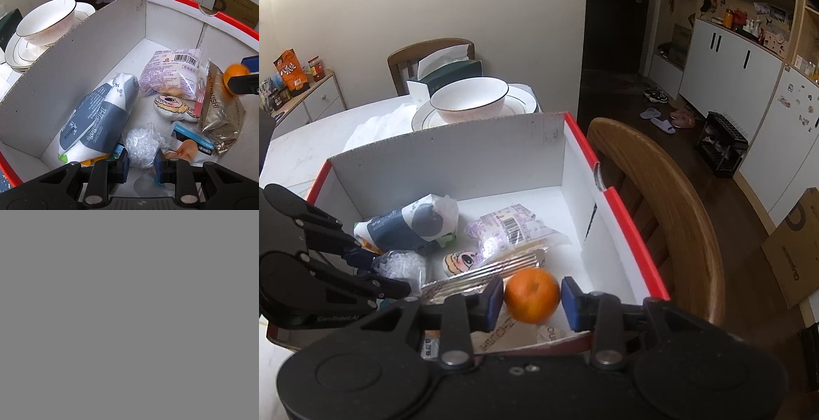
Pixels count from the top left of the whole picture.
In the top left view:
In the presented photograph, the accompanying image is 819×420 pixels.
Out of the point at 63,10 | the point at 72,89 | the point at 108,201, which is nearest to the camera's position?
the point at 108,201

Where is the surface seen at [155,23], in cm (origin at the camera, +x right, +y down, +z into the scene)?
(4.2, -14.1, 25.1)

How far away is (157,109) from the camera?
18.5cm

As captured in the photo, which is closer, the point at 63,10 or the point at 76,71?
the point at 76,71

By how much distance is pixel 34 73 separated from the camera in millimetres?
140

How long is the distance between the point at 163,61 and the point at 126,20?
91 mm

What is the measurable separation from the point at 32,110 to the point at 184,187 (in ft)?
0.537

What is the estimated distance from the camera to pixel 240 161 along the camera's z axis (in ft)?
0.404

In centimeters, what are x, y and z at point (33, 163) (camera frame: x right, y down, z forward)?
(-11.3, 6.6, 15.7)

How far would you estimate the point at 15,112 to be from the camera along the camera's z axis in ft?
0.444

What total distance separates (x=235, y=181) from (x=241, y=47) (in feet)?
0.641

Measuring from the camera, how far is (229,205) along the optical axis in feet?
0.153

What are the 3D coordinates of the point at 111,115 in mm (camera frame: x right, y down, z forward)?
(-16, 10, 148)

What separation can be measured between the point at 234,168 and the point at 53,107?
8.36 inches

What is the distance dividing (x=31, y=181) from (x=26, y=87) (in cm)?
10.5

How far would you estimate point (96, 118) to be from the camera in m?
0.148

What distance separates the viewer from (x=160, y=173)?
99mm

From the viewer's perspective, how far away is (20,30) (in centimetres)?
21.8

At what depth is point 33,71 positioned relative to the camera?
0.138 m

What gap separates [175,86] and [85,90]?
124 millimetres

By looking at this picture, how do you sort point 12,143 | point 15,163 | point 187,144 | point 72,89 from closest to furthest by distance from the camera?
point 15,163
point 12,143
point 187,144
point 72,89

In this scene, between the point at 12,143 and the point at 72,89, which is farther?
the point at 72,89

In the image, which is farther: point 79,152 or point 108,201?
point 79,152
